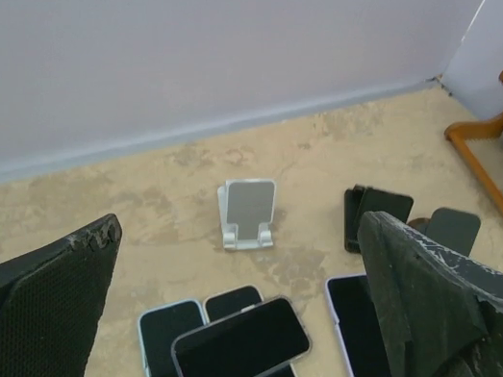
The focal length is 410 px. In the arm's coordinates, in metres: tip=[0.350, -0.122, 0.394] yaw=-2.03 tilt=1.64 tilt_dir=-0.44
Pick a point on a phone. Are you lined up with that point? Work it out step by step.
Phone: at (247, 344)
Spot straight below the gripper: below the picture
Offset right in the picture ≈ 0.037 m
Offset up in the picture ≈ 0.096 m
Picture right, in the arm's axes = (cos(yaw), sin(yaw)) = (cos(-2.03), sin(-2.03)) = (-0.443, -0.896)
Picture up, in the arm's axes = (-sin(yaw), cos(yaw)) = (0.896, -0.443)
Move = offset right · picture right + offset up · picture up = 0.037 · (-0.443, -0.896) + 0.096 · (0.896, -0.443) = (0.070, -0.076) m
New position = tip + move = (0.350, -0.122) + (0.070, -0.076) = (0.420, -0.198) m
Length of the move = √(0.070² + (-0.076)²) = 0.103 m
Lined up (within 0.02 m)? 0.103 ≥ 0.02, so no
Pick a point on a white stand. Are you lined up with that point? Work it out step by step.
White stand: at (247, 193)
Spot straight below the gripper: below the picture
Offset right in the picture ≈ 0.022 m
Offset up in the picture ≈ 0.260 m
Picture right, in the arm's axes = (cos(yaw), sin(yaw)) = (cos(-2.03), sin(-2.03)) = (-0.443, -0.896)
Picture up, in the arm's axes = (-sin(yaw), cos(yaw)) = (0.896, -0.443)
Move = offset right · picture right + offset up · picture up = 0.022 · (-0.443, -0.896) + 0.260 · (0.896, -0.443) = (0.223, -0.135) m
New position = tip + move = (0.350, -0.122) + (0.223, -0.135) = (0.573, -0.257) m
Length of the move = √(0.223² + (-0.135)²) = 0.261 m
Lined up (within 0.02 m)? 0.261 ≥ 0.02, so no
